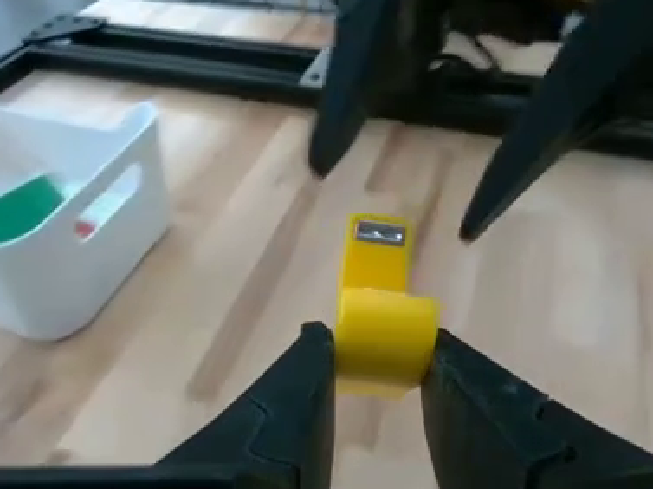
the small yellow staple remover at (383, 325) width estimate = 0.018 m
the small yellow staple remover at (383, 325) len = 0.037 m
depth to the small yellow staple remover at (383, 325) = 0.098 m
